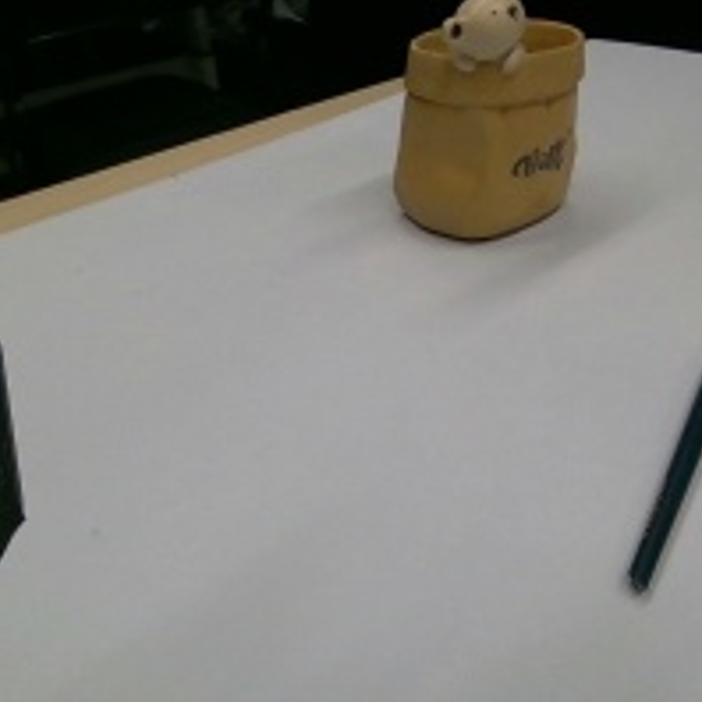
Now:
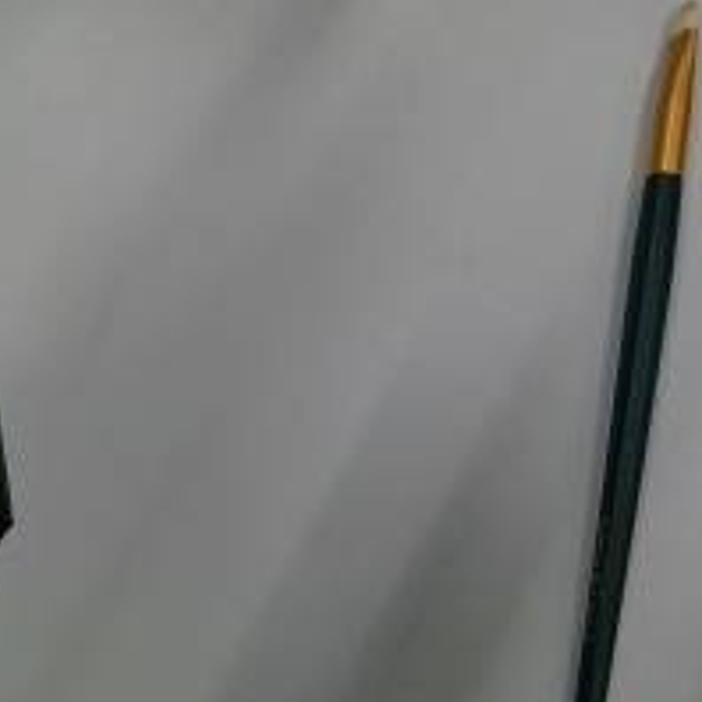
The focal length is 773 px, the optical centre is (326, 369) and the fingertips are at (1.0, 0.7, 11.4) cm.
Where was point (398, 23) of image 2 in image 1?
[572, 284]
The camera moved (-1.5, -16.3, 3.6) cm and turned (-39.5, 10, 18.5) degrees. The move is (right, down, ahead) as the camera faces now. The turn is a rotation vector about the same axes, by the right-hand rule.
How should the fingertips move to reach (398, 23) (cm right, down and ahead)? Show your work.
Same point in image 1: (572, 284)
Lens distortion: small
Corrected for the turn = (572, 284) rotated by (39.5, -10, -18.5) degrees = (336, -492)
Shift in y = -492 - 23 = -515 px
Pixels from centre = -492 - 369 = -861 px
Depth = (focal length * move down - pixels from centre * move ahead) / shift = (773 * (-16.3) - (-861) * 3.6) / (-515) = (-12599.9 - (-3099.6)) / (-515) = -9500.3 / (-515) = 18.4 cm
Right of the camera = (x - centre x) * depth / focal length = (398 - 326) * 18.4 / 773 = 1.7 cm
Down from the camera = (y - centre y) * depth / focal length = (23 - 369) * 18.4 / 773 = -8.2 cm
From the fingertips = (right, down, depth) - fingertips = (1.7, -8.2, 18.4) - (1.0, 0.7, 11.4) = (0.7, -8.9, 7.0) cm
Between the fingers? no
